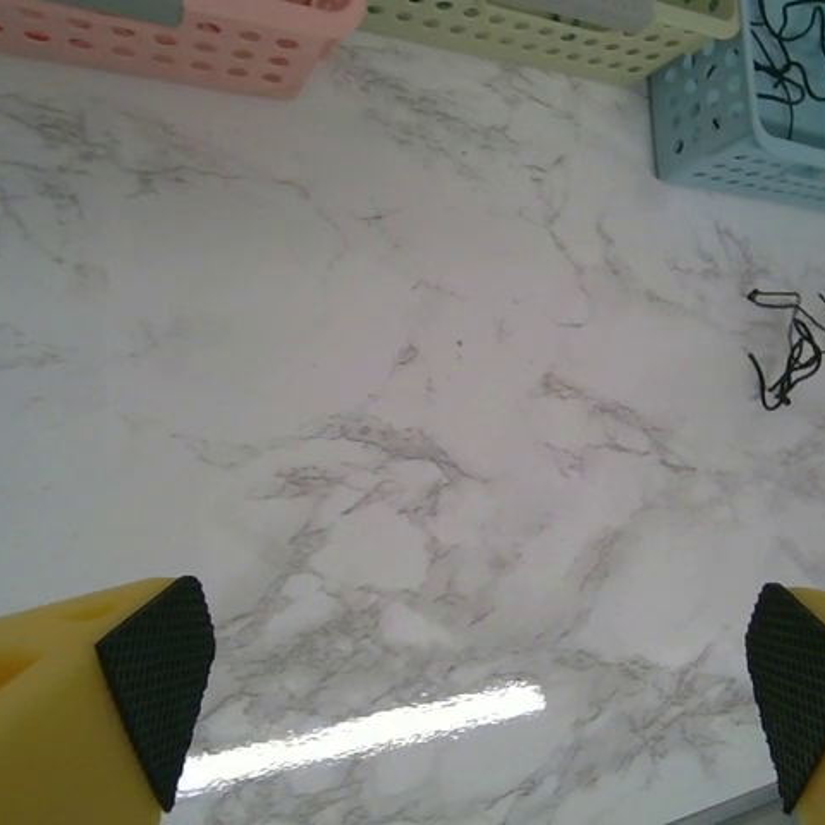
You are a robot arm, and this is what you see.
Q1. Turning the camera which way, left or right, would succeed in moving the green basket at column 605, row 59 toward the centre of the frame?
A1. Right.

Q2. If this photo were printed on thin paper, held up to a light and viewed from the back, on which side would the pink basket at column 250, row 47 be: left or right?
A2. Right.

